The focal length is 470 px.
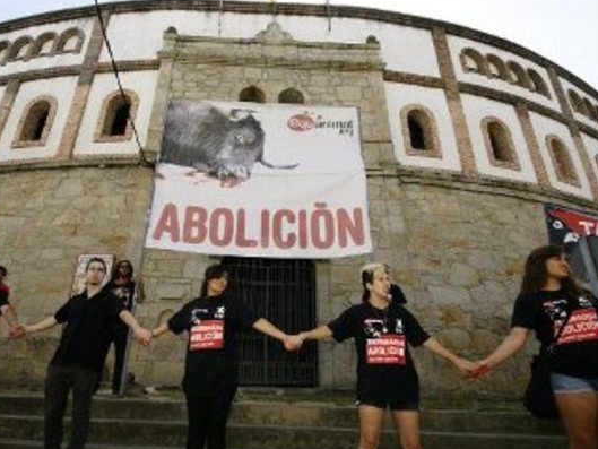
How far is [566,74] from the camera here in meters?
17.2

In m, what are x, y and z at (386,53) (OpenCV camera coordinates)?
(2.44, -4.84, 13.79)

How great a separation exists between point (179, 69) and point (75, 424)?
10039 mm

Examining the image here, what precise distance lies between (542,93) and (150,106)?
12.1 metres

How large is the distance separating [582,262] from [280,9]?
1156cm

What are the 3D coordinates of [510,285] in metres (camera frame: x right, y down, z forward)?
(4.77, 1.39, 11.12)

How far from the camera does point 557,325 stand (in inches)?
127

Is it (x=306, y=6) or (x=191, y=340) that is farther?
(x=306, y=6)

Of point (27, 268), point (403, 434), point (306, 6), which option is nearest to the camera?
point (403, 434)

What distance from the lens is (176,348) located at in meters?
8.58

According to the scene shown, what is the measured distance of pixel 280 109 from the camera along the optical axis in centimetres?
771

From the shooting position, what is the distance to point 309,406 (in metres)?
5.77

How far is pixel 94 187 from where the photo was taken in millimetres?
10874

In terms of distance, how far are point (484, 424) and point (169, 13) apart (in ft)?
43.4

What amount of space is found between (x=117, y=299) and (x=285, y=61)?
31.1 ft

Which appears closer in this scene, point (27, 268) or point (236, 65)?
point (27, 268)

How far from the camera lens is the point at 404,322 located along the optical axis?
359 cm

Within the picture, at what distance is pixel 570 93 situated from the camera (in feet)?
55.4

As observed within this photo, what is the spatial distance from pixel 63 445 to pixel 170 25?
467 inches

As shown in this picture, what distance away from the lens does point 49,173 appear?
442 inches

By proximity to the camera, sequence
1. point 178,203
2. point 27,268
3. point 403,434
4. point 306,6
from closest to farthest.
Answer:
point 403,434 < point 178,203 < point 27,268 < point 306,6

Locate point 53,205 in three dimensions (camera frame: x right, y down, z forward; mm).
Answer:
(-5758, -452, 10730)
